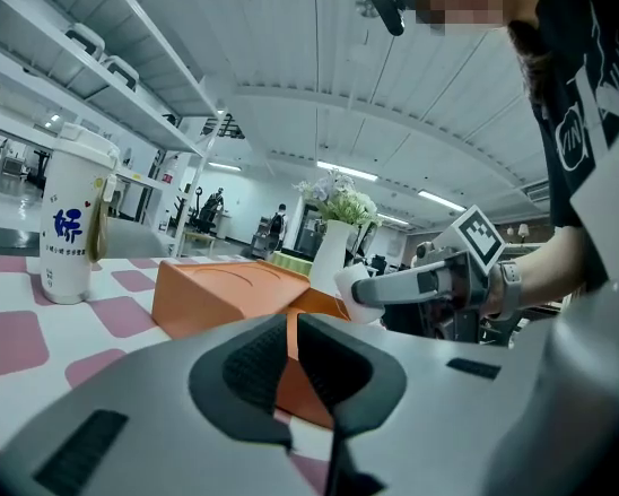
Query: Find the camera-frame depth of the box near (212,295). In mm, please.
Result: 140 mm, roughly.
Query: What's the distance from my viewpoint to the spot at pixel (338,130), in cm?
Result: 253.8 cm from the camera.
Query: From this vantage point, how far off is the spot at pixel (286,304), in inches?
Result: I'd say 8.6 in.
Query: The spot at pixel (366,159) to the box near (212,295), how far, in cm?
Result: It comes to 386.4 cm.
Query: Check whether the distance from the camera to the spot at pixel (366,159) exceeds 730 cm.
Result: nope
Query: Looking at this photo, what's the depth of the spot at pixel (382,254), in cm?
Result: It's 518.4 cm away.
